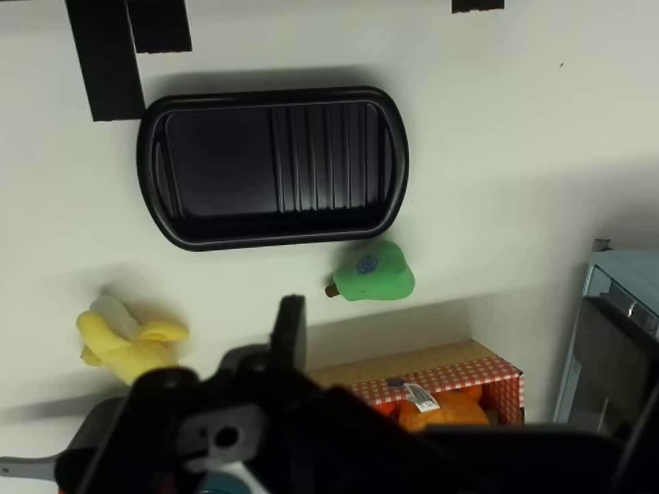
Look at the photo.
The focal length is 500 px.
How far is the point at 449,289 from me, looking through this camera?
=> 59.0 cm
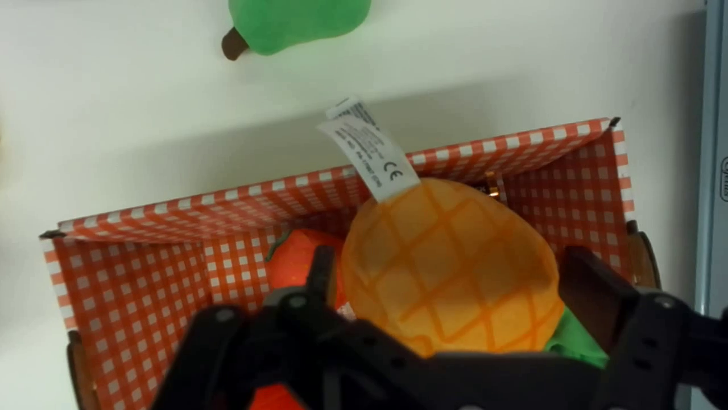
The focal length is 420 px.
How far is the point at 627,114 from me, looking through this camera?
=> 28.2 cm
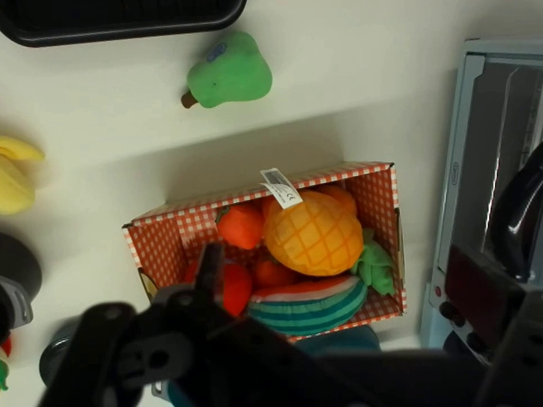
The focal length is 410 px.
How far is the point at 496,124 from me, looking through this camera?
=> 41.0 cm
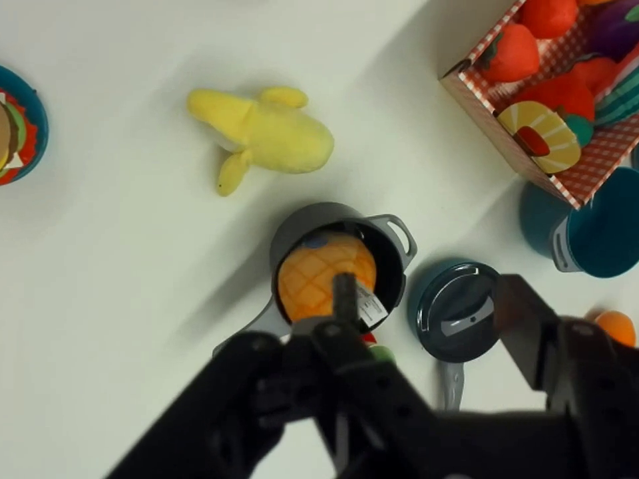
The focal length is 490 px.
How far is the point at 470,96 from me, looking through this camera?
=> 42.4 cm
